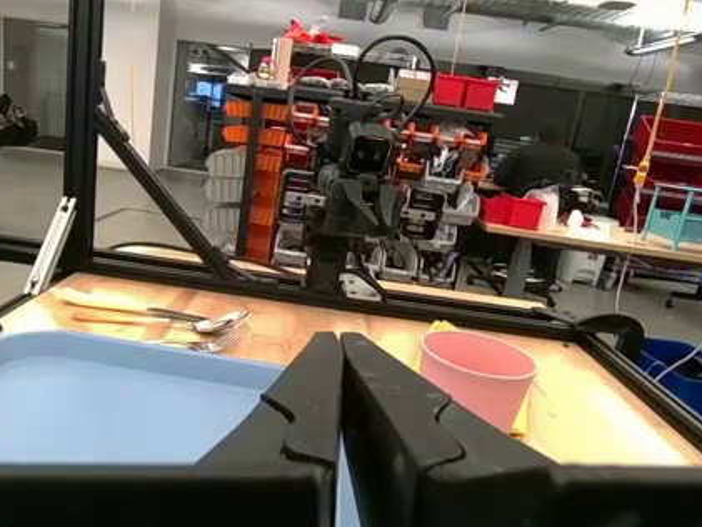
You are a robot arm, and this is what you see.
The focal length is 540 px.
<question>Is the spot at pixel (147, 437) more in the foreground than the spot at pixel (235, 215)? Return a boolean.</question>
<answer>True</answer>
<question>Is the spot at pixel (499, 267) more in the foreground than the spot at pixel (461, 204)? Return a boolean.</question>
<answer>False</answer>
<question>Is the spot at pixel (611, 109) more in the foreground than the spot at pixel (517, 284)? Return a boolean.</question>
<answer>False</answer>
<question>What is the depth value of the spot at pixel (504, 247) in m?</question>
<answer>It's about 2.42 meters away.</answer>
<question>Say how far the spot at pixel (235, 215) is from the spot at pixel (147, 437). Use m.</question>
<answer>My estimate is 2.11 meters.</answer>
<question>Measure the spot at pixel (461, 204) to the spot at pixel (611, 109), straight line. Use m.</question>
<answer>They're about 2.63 meters apart.</answer>
